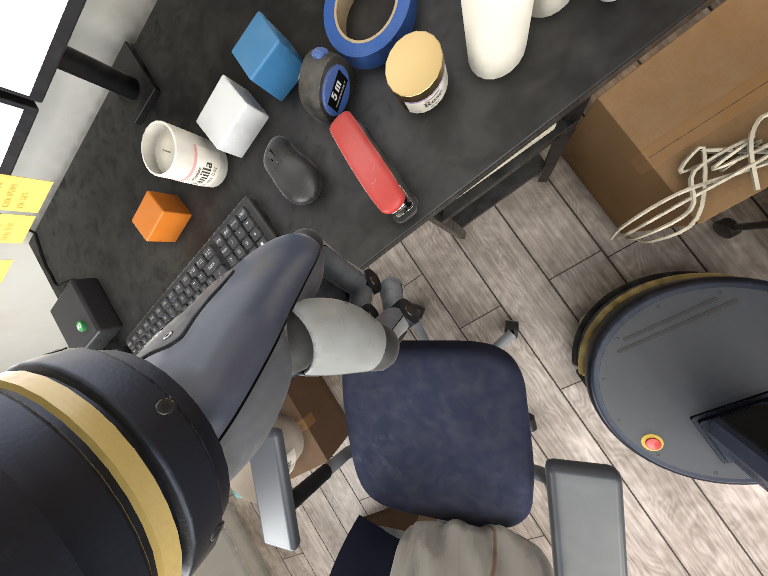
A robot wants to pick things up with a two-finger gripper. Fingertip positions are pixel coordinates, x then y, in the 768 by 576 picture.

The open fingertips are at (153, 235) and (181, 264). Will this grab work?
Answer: No

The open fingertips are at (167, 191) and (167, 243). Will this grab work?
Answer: Yes

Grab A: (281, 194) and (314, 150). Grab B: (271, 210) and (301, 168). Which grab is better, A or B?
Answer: A

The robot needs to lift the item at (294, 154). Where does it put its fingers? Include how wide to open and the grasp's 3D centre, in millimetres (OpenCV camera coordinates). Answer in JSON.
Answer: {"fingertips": [[282, 200], [312, 146]], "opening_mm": 90, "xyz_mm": [-125, -163, 412]}

